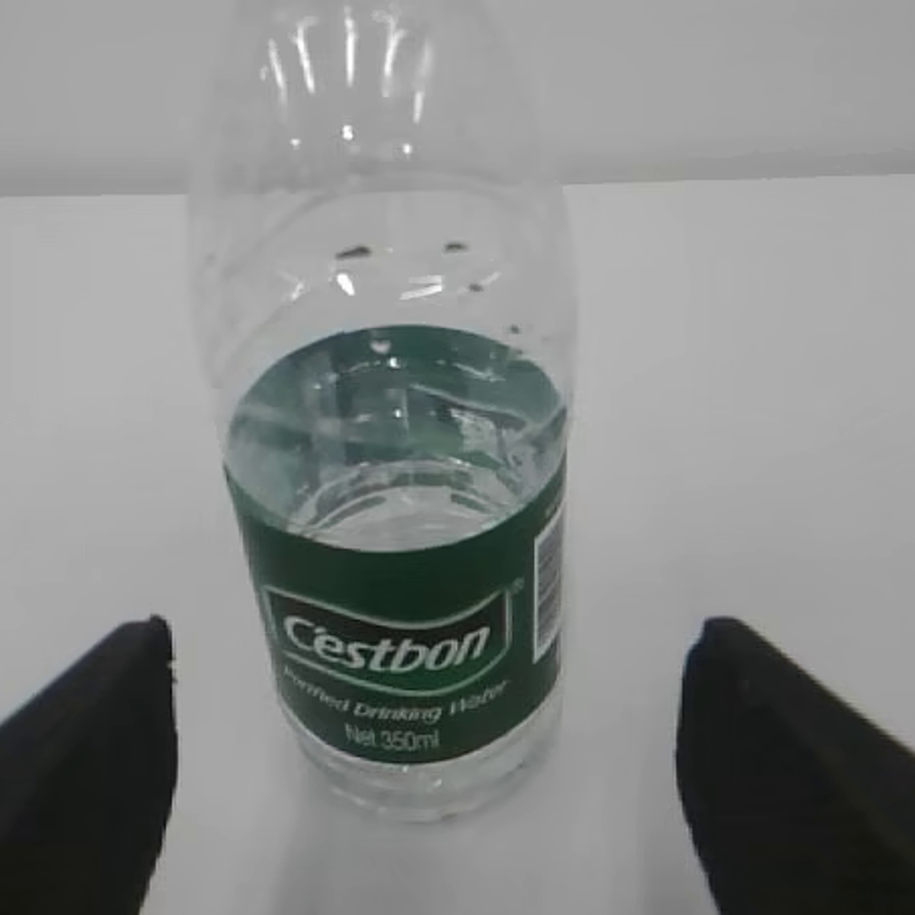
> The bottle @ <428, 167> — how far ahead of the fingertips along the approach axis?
35 cm more.
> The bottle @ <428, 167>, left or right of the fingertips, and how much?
Something like 1 cm right.
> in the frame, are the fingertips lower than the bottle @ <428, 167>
Yes.
